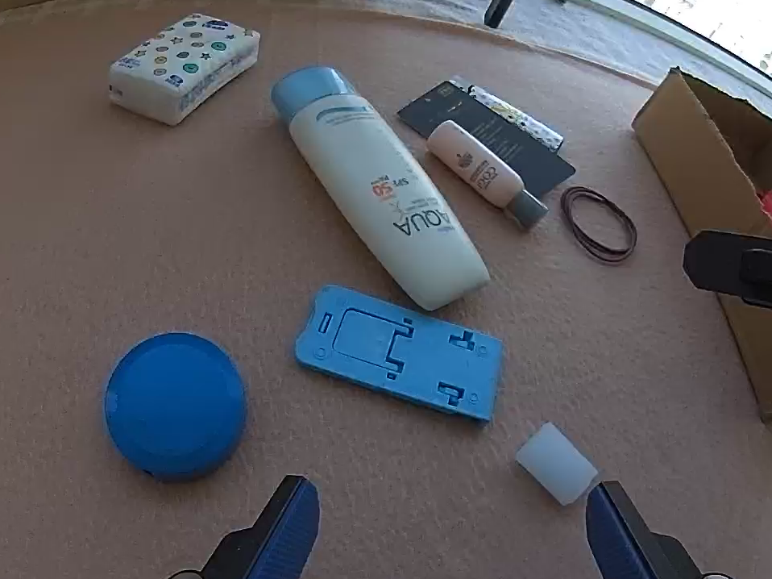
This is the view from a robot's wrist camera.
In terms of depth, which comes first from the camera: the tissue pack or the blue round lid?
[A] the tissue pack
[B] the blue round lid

B

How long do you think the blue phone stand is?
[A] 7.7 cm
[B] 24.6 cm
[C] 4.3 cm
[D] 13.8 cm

A

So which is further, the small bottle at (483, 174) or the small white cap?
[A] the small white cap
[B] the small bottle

B

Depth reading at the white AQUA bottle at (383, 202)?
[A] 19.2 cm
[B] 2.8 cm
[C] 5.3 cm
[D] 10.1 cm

A

